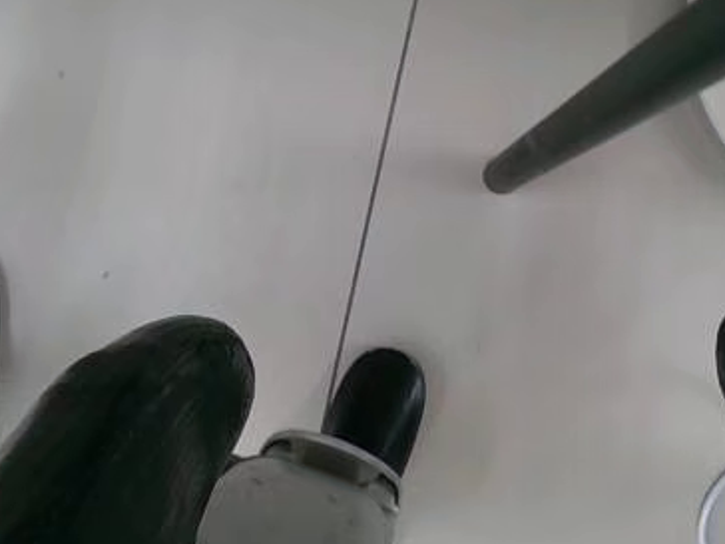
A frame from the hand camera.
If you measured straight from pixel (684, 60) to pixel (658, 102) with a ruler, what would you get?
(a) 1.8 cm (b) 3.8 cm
(b)
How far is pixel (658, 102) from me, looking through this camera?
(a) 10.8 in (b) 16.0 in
(a)
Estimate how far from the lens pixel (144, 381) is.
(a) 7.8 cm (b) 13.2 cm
(a)
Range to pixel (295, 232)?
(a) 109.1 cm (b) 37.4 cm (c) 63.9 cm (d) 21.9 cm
(c)
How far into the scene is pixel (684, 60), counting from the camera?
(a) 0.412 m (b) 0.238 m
(b)
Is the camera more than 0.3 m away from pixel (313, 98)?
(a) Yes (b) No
(a)
